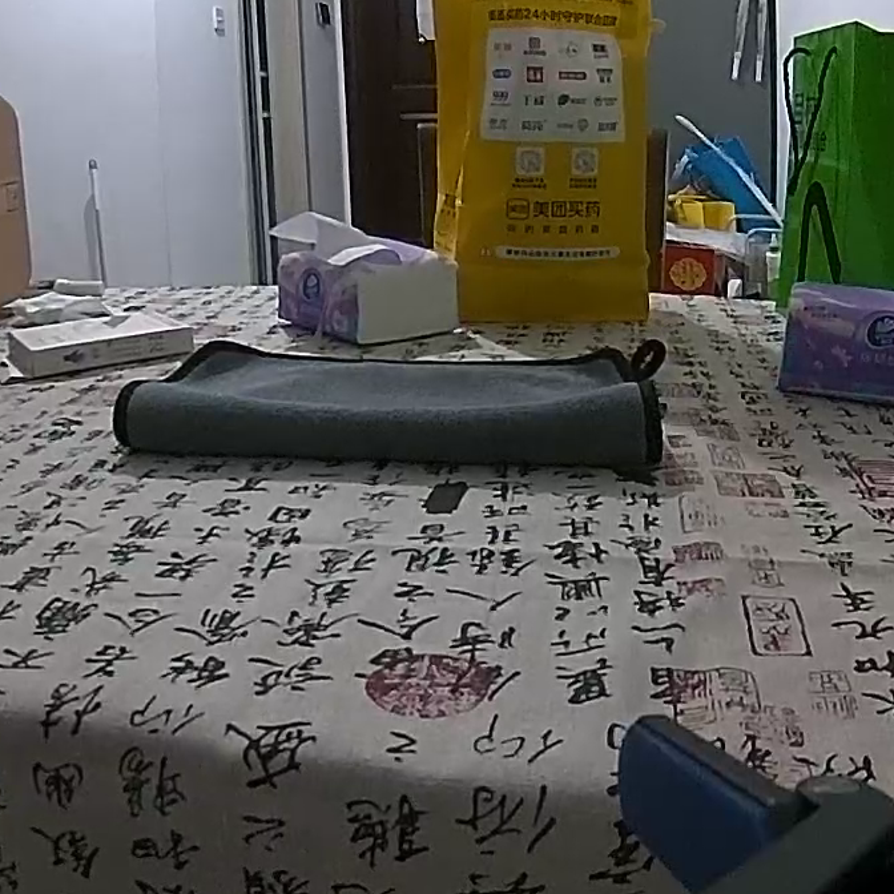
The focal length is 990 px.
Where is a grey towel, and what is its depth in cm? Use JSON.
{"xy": [250, 402], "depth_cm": 52.0}
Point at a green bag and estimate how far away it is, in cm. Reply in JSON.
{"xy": [865, 108], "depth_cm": 63.9}
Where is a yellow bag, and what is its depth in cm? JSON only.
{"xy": [539, 48], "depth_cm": 70.5}
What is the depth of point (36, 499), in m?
0.482
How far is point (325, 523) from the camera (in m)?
0.436
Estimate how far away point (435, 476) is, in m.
0.482
